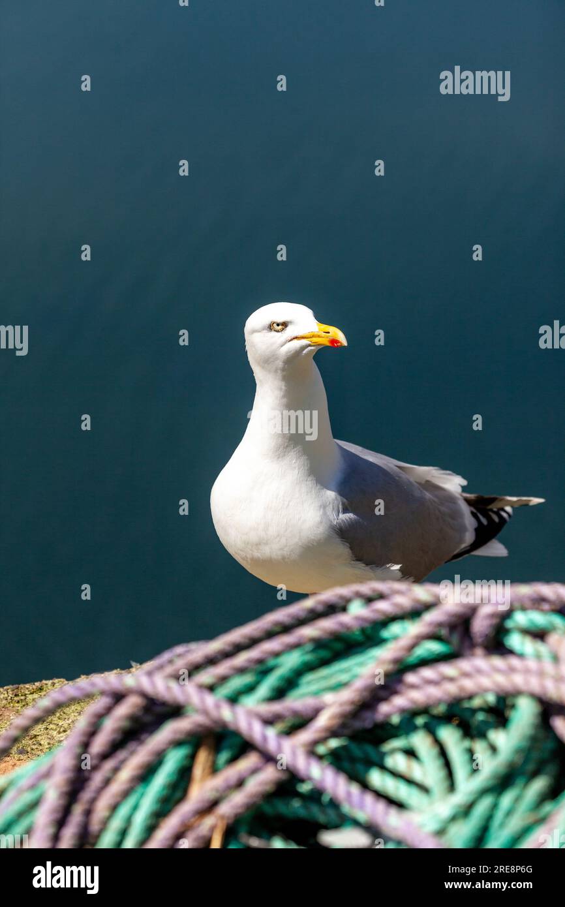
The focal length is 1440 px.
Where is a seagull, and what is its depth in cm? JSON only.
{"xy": [333, 481], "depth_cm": 154.9}
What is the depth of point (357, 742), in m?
0.856
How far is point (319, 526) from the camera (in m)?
1.506
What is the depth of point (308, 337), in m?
1.501
